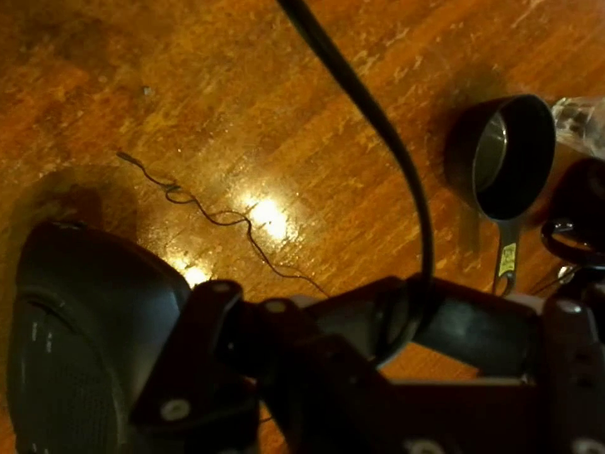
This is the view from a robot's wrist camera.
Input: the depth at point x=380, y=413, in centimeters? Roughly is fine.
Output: 8 centimeters
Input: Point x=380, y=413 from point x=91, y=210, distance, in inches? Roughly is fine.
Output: 9 inches
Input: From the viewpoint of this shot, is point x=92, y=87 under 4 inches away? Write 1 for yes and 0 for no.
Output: 0
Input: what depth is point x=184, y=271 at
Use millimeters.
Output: 288 millimeters
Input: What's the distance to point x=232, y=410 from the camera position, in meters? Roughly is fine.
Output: 0.09 meters
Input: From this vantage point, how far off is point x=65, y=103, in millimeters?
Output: 230 millimeters
